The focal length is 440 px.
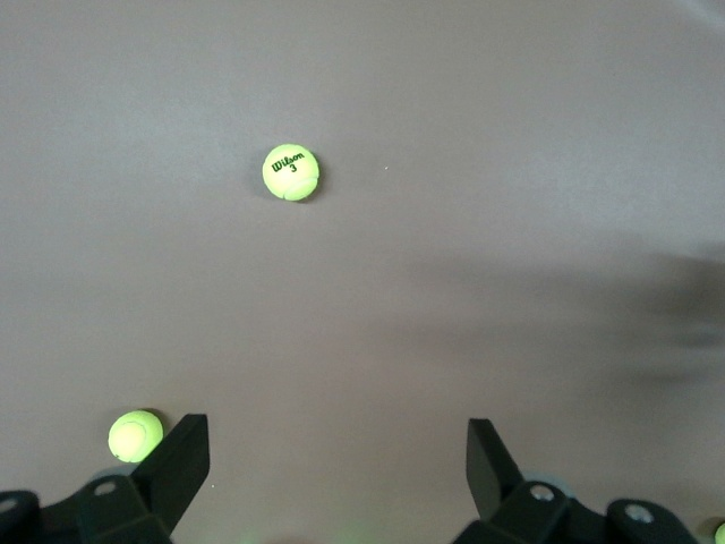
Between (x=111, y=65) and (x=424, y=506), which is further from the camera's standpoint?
(x=424, y=506)

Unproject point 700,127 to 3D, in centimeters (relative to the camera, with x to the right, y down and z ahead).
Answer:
(45.0, -20.1, 58.6)

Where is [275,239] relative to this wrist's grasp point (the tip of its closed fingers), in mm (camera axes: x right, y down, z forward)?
(-111, -113, 429)

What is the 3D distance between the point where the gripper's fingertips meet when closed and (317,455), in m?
0.530

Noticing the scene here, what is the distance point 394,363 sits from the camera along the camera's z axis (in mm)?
629

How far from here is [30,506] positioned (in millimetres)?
97

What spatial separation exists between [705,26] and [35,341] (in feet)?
3.245

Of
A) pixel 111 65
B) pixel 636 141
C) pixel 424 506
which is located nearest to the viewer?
pixel 111 65

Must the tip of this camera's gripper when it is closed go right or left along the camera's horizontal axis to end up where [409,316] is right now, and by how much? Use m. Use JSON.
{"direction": "right", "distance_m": 0.071}

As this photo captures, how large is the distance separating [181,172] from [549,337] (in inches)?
21.90

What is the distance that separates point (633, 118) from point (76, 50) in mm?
724

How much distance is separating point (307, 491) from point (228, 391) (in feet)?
0.643

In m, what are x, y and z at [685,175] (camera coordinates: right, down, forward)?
(0.438, -0.140, 0.596)

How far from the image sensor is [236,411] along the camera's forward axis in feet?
2.082

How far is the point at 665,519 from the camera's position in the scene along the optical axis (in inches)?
3.81

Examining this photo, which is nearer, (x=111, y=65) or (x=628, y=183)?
(x=111, y=65)

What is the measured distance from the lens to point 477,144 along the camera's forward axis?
0.581 metres

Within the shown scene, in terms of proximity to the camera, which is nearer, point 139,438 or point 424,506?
point 139,438

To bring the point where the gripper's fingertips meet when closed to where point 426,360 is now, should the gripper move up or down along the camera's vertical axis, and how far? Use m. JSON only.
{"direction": "down", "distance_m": 0.058}

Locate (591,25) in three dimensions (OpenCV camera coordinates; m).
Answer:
(0.290, -0.323, 0.559)

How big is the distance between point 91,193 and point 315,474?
50.4 centimetres

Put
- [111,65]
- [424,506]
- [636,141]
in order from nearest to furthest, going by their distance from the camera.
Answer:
[111,65] < [636,141] < [424,506]

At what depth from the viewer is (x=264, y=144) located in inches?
22.49

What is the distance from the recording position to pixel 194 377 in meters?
0.624

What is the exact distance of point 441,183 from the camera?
588mm

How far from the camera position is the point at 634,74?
1.874 ft

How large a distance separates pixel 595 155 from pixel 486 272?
0.213 metres
